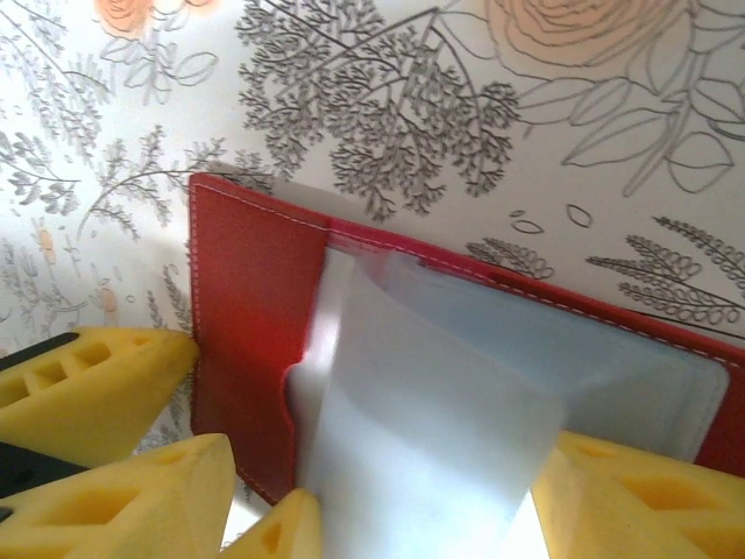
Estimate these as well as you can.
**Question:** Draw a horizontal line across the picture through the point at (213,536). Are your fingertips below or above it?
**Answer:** Above.

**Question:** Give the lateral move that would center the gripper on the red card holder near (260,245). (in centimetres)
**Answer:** Left 3.5cm.

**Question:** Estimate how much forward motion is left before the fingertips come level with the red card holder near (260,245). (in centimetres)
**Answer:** 5.7cm.

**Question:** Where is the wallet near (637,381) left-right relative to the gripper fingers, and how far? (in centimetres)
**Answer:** Right 4.8cm.

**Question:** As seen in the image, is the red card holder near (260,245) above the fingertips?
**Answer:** Yes.

